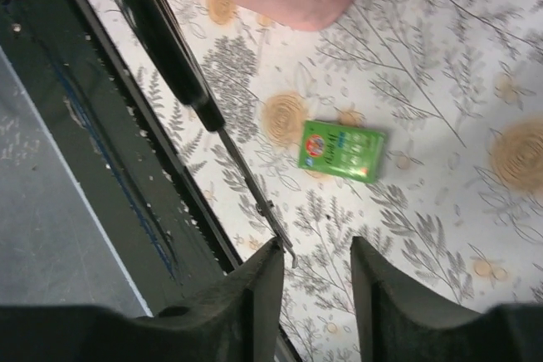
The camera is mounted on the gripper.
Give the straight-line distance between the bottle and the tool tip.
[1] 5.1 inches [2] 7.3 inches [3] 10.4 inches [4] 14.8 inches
2

